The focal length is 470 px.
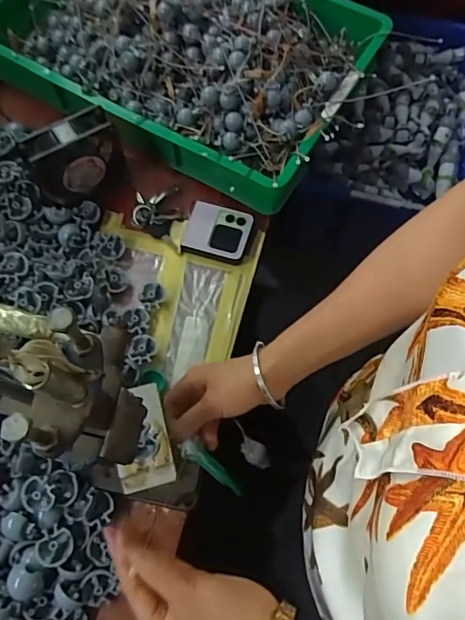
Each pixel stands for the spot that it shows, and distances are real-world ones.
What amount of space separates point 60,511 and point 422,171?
0.974m

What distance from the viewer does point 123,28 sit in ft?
2.411

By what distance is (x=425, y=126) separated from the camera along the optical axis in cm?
105.2

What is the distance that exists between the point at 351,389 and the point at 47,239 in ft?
1.567

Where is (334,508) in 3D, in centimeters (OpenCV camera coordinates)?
(8.0, 15.6, 37.2)

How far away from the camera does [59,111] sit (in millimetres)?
802

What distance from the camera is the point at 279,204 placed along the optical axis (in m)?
0.671

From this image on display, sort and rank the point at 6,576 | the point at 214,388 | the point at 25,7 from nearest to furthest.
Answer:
the point at 214,388 < the point at 6,576 < the point at 25,7

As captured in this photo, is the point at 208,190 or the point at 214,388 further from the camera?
the point at 208,190

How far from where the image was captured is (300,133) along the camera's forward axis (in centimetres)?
65.4

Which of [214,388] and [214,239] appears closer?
[214,388]

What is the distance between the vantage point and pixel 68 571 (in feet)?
1.651

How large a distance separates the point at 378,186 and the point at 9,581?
3.183 ft

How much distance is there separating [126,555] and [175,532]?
202 mm

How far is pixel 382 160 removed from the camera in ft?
3.454

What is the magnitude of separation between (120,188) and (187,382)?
0.393 meters

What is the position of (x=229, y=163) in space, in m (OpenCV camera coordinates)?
(-0.004, -0.199, 0.643)

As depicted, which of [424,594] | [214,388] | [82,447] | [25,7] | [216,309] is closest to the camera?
[424,594]

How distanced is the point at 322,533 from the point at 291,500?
0.277 metres

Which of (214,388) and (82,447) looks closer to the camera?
(82,447)

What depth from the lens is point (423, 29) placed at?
122.2 cm

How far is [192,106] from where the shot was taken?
0.685 metres

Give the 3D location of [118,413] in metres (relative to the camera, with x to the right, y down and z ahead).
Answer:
(-0.086, 0.078, 0.357)
